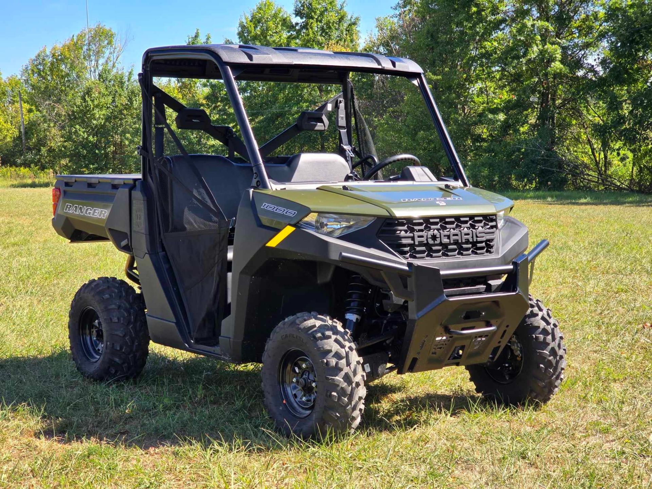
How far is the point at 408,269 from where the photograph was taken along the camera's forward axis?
3.35m

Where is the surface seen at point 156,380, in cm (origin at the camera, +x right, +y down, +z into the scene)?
(-124, 99, 507)

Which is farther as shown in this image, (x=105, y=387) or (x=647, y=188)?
(x=647, y=188)

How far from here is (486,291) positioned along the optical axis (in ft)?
12.1

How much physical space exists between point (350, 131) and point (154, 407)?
2.44m

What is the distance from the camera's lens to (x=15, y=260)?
10.2m

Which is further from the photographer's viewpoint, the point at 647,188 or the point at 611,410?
the point at 647,188

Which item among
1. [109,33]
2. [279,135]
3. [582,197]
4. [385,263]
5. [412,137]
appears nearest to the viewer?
[385,263]

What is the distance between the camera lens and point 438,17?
33.7 metres

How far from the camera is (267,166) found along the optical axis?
4.23 meters

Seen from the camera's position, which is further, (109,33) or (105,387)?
(109,33)

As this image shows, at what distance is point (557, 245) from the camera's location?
37.7 ft

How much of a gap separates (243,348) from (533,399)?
1.80 metres

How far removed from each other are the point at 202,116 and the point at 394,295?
6.59 ft

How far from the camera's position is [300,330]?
141 inches

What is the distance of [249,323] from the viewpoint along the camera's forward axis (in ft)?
13.2

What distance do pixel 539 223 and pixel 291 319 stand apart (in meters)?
12.7

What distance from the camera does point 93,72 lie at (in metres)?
58.8

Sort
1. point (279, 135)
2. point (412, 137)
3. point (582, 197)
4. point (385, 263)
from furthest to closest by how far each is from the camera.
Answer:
point (412, 137)
point (582, 197)
point (279, 135)
point (385, 263)

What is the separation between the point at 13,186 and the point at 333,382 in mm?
42188

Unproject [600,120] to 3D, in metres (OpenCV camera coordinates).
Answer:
(12.37, -5.58, 31.39)

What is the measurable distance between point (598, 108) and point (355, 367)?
103 ft

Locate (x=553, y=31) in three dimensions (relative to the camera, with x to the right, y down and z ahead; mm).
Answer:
(10550, -9889, 32375)
